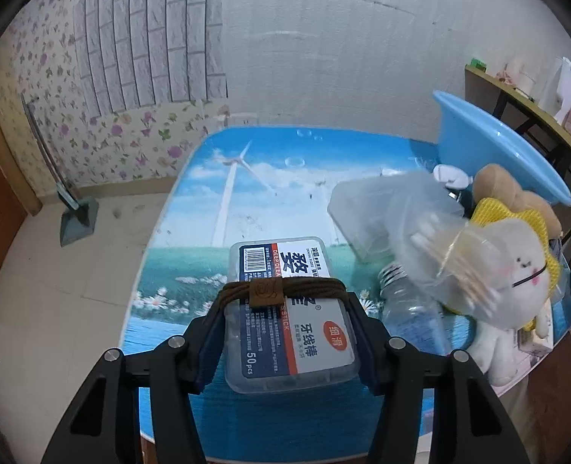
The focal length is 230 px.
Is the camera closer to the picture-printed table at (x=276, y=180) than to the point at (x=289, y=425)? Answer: No
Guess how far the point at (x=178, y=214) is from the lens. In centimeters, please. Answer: 19.0 cm
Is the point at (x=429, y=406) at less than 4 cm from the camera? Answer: No
